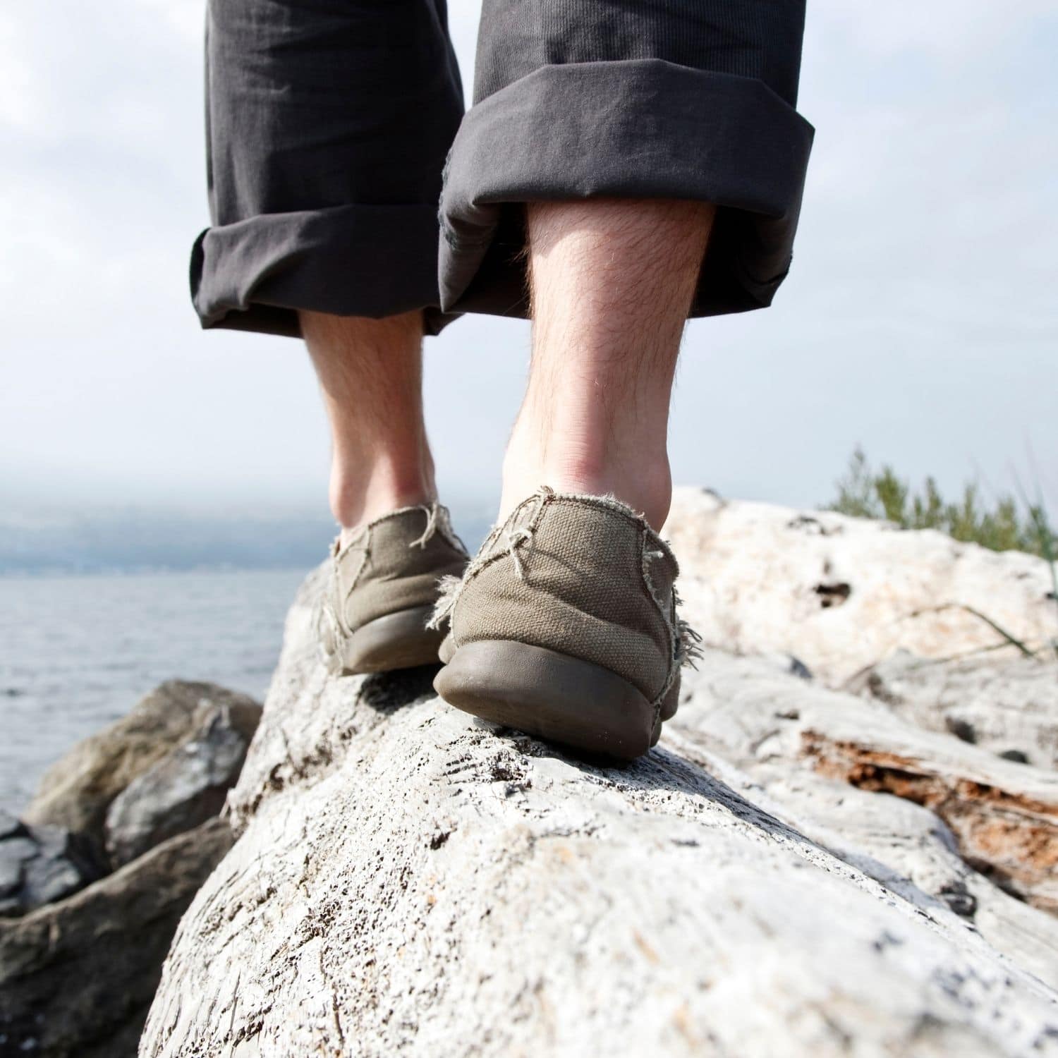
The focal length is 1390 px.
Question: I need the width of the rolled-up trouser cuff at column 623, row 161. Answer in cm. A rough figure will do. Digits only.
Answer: 19

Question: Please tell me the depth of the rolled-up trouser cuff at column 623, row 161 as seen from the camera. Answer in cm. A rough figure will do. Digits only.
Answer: 70

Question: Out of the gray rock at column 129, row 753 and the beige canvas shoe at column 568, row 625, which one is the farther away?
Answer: gray rock

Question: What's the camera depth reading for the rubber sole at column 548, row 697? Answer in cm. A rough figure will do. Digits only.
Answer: 71

